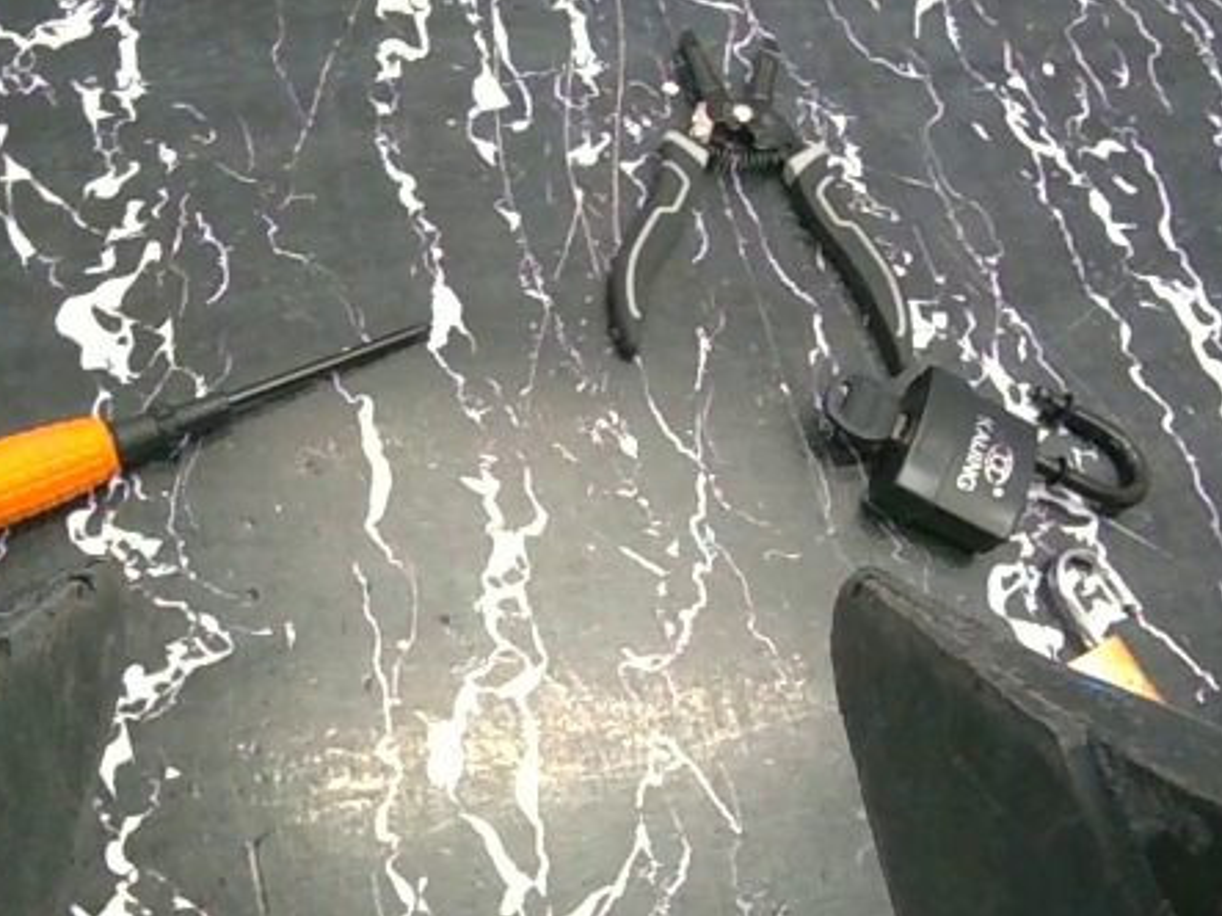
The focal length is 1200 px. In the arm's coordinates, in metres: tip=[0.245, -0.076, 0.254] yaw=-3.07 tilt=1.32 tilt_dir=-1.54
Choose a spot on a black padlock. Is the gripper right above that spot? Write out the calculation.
Black padlock: at (950, 442)
Going straight down, the gripper lands at: (360, 839)
Error right in the image: about 0.202 m
Error up in the image: about 0.135 m
Image right, in the arm's axes = (cos(yaw), sin(yaw)) = (cos(-3.07), sin(-3.07)) = (-0.997, -0.072)
Image up, in the arm's axes = (-sin(yaw), cos(yaw)) = (0.072, -0.997)
Move = error right * image right + error up * image up = 0.202 * (-0.997, -0.072) + 0.135 * (0.072, -0.997) = (-0.192, -0.149) m
New position = tip + move = (0.245, -0.076) + (-0.192, -0.149) = (0.053, -0.225) m
Length of the move = sqrt((-0.192)^2 + (-0.149)^2) = 0.243 m
Lined up (within 0.02 m)? 0.243 >= 0.02, so no
